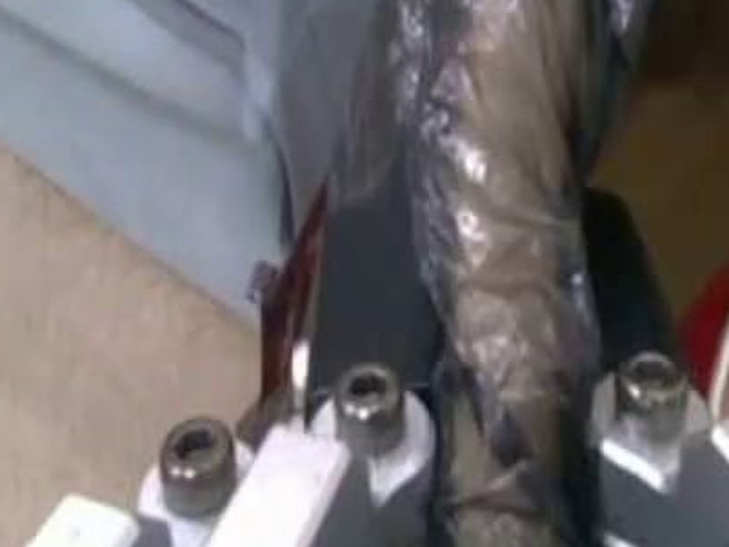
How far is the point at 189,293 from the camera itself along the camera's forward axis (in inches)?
24.82

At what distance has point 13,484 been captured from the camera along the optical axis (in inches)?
22.55

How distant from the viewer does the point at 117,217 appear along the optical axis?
64.9 centimetres

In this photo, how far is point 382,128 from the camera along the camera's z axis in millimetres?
138

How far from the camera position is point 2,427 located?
1.942 ft

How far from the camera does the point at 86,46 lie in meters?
0.469

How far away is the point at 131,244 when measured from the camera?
65.8cm

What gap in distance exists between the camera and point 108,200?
0.641 meters
